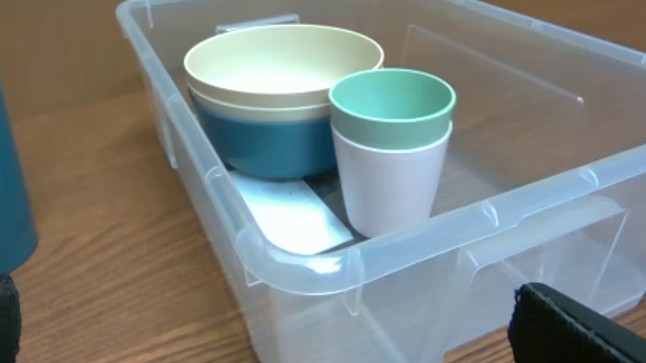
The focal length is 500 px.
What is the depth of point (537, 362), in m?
0.09
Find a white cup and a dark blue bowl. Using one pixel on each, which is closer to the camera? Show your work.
White cup: pixel (388, 176), depth ≈ 30.3 cm
Dark blue bowl: pixel (272, 150), depth ≈ 38.4 cm
Comparison: 30.3 < 38.4
Closer to the camera: white cup
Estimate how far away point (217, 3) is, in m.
0.49
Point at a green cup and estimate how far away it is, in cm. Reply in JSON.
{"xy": [393, 102], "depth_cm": 34.1}
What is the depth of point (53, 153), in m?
0.50
